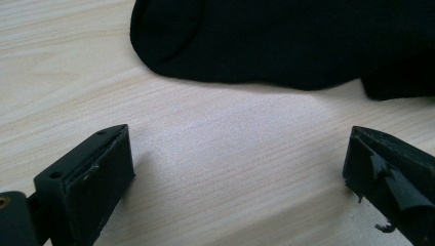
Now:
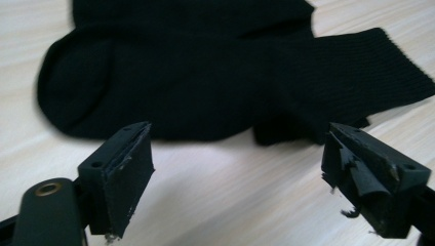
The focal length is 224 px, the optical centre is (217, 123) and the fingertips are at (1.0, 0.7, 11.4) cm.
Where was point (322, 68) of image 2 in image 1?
out of view
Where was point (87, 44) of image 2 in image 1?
out of view
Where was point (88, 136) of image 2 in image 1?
[177, 76]
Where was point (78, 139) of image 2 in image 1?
[167, 79]
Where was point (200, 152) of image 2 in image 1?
[299, 101]
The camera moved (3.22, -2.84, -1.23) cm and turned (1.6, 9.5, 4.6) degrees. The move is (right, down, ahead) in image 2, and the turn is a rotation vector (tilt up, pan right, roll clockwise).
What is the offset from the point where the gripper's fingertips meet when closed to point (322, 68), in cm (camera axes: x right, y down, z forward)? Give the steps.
Match in image 1: out of view, so can't triangulate
Depth ~ 17.0 cm
Right of the camera = (x - centre x) * depth / focal length = (322 - 217) * 17.0 / 224 = 8.0 cm
Down from the camera = (y - centre y) * depth / focal length = (68 - 123) * 17.0 / 224 = -4.2 cm
From the fingertips = (right, down, depth) - fingertips = (8.0, -4.2, 17.0) - (1.0, 0.7, 11.4) = (7.0, -4.9, 5.6) cm
If I closed now, would that point be between the fingertips? no
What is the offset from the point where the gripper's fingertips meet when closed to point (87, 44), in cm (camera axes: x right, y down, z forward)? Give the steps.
Match in image 1: out of view, so can't triangulate
Depth ~ 15.4 cm
Right of the camera ~ -9.1 cm
Down from the camera ~ -5.5 cm
From the fingertips = (right, down, depth) - fingertips = (-9.1, -5.5, 15.4) - (1.0, 0.7, 11.4) = (-10.1, -6.2, 4.0) cm
If I closed now, would that point be between the fingertips? no
